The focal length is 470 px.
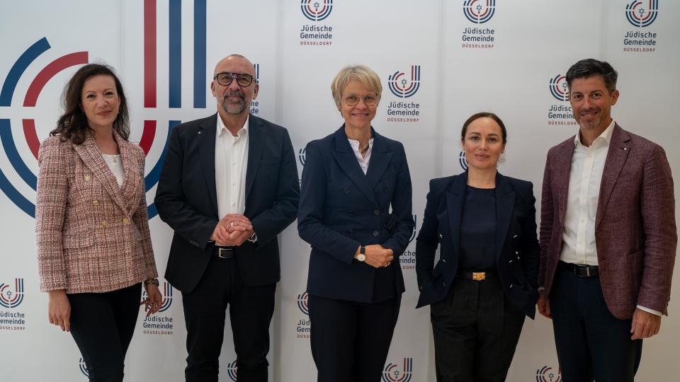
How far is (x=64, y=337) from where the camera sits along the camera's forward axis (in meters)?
3.38

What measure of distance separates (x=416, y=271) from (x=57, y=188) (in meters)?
1.84

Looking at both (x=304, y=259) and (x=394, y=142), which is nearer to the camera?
(x=394, y=142)

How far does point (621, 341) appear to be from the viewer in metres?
2.20

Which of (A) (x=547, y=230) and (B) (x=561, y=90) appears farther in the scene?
(B) (x=561, y=90)

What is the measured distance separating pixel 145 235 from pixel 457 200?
5.61 feet

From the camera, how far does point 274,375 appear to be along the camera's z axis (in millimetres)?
3305

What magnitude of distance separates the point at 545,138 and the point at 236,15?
2.31 meters

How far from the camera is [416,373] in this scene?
3.32m

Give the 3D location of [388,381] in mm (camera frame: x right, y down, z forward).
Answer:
(346, 1362, 3332)

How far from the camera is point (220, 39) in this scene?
3229 mm

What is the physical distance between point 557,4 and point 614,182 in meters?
1.58

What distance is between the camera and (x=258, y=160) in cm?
272

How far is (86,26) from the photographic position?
3.28 m

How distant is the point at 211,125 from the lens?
2.75m

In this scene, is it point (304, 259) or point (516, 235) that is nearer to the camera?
point (516, 235)

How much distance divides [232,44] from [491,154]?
192cm

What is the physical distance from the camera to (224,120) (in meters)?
2.78

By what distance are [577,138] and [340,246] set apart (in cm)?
137

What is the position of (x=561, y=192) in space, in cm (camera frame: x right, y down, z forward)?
(114, 1, 241)

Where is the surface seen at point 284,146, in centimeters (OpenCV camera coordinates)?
(-34, -27, 284)
